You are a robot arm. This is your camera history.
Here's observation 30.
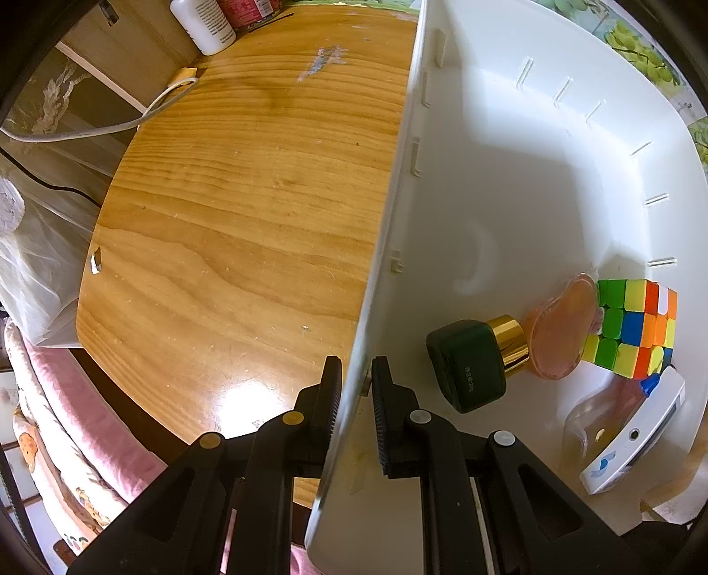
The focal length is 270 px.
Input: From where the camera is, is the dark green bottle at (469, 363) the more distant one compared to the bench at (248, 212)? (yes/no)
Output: no
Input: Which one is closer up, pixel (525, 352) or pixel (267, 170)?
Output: The nearer one is pixel (525, 352).
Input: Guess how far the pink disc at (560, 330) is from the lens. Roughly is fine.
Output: Roughly 12 cm.
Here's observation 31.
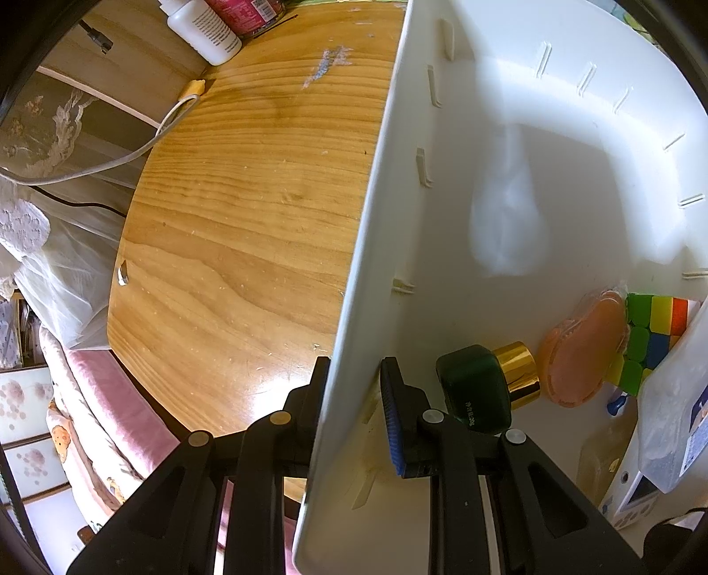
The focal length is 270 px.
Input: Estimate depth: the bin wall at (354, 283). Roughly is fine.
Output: Roughly 7 cm.
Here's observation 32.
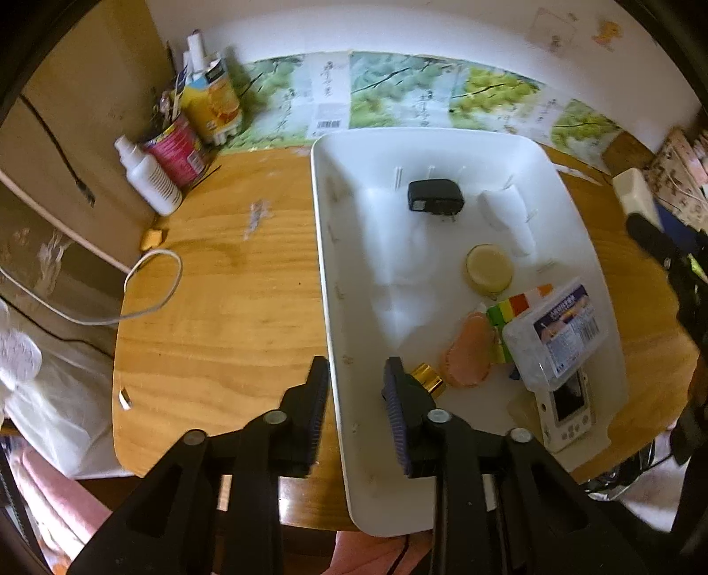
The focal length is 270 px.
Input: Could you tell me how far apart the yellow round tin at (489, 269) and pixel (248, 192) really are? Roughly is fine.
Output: My estimate is 29 cm.
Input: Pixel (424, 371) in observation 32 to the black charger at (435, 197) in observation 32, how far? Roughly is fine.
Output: Best guess: 17 cm.
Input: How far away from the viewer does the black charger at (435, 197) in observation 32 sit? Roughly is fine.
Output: Around 26 cm.
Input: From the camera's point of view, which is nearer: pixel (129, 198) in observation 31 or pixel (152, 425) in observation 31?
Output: Pixel (129, 198) in observation 31, it seems.
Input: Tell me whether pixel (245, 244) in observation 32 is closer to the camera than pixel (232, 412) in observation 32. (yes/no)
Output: no
